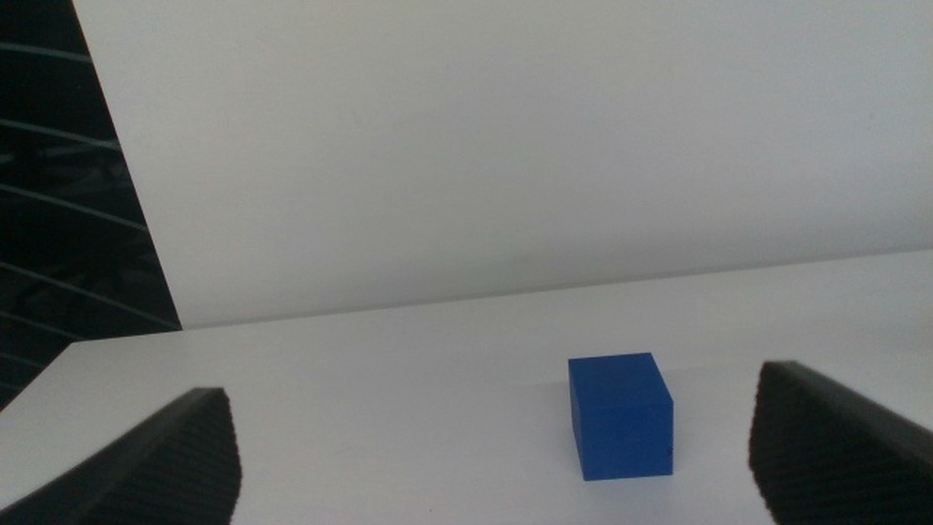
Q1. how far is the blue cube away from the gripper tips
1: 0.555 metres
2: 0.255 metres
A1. 2: 0.255 metres

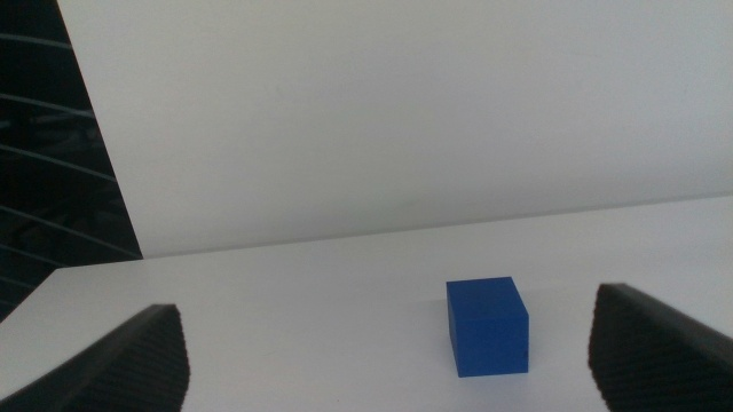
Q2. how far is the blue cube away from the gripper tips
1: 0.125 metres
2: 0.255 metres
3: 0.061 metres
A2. 2: 0.255 metres

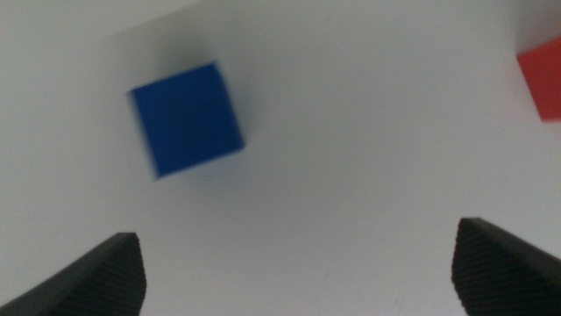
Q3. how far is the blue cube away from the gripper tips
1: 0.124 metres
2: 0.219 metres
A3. 1: 0.124 metres

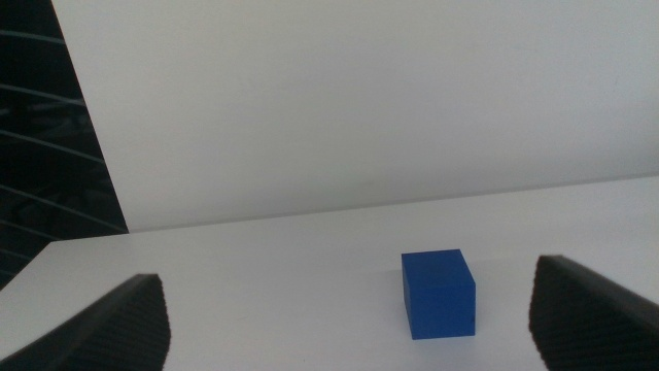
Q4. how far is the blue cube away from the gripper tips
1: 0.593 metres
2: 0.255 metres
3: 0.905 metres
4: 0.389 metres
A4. 2: 0.255 metres

